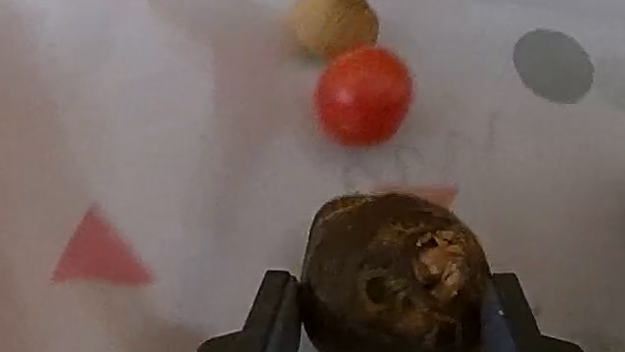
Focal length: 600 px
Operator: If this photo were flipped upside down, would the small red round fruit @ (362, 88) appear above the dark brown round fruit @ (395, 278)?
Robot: no
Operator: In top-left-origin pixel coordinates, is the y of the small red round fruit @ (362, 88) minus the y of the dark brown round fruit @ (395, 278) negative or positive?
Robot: negative
